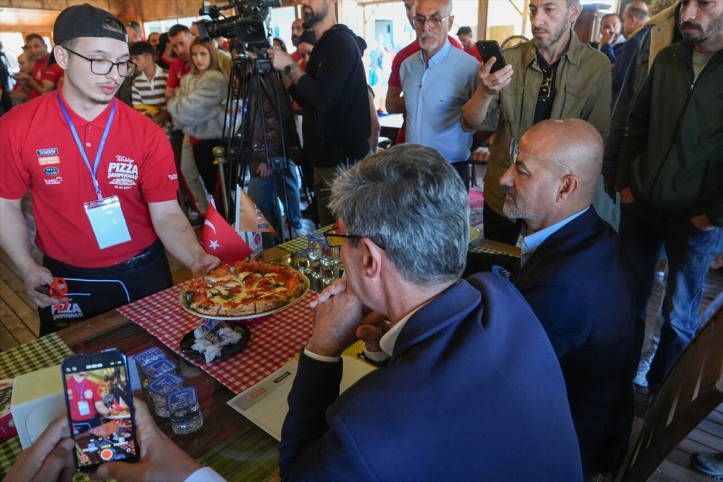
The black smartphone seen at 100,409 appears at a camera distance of 36.1 in.
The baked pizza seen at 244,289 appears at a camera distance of 56.9 in.
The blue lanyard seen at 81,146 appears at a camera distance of 59.0 in.
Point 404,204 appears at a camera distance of 36.9 in.
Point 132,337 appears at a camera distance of 52.7 in.
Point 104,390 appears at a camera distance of 36.0 in.
